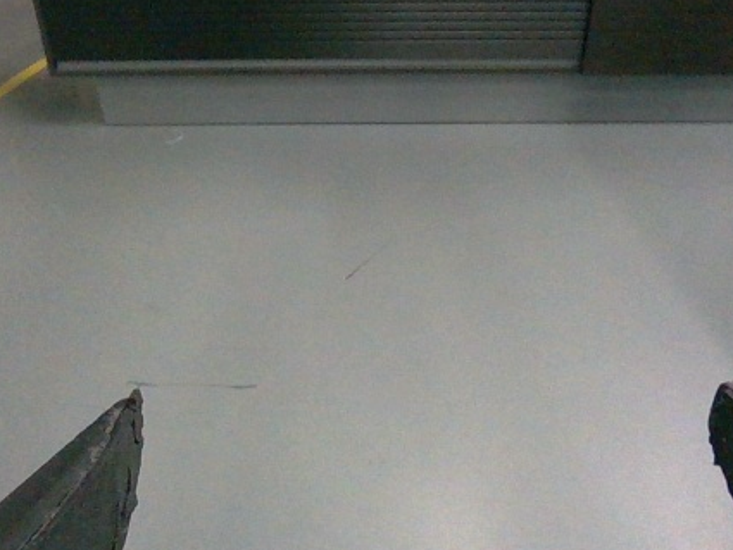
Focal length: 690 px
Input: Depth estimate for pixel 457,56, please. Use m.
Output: That's 1.676 metres.
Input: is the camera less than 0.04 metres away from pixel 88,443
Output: no
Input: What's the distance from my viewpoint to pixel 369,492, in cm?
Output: I'd estimate 83.3 centimetres.
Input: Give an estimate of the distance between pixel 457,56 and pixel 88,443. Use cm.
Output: Just about 169.9 centimetres.
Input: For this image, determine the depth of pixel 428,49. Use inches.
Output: Pixel 428,49 sits about 65.6 inches away.
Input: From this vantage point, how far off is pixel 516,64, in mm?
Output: That's 1686 millimetres.
